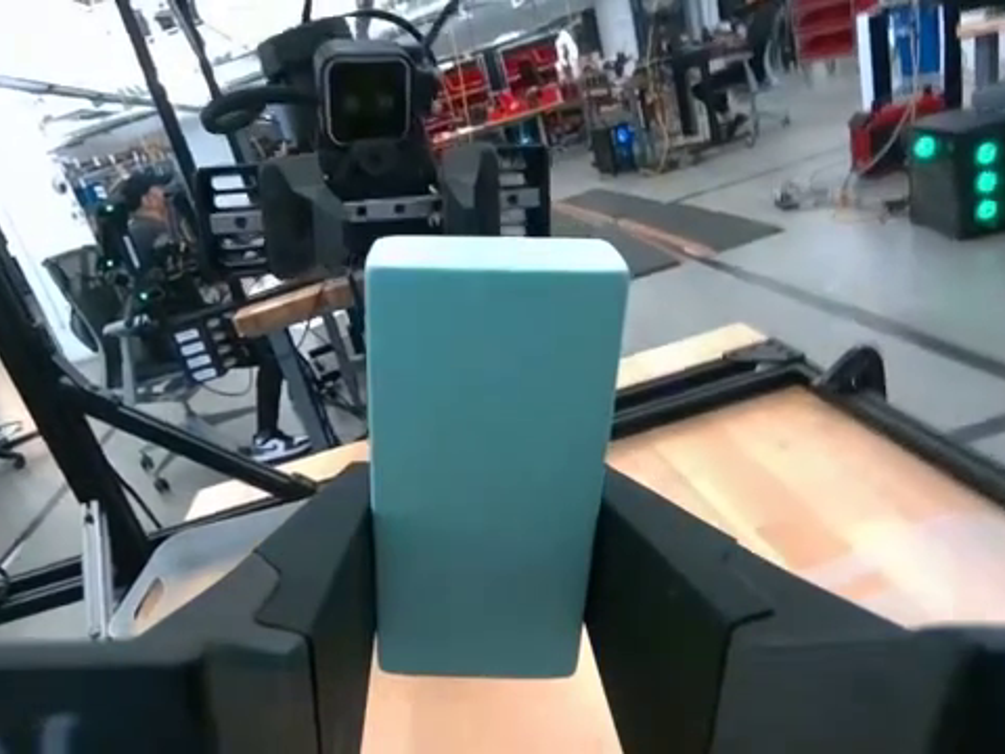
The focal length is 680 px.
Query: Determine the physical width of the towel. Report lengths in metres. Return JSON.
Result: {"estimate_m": null}
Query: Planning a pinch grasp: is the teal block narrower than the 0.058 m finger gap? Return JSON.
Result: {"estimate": true}
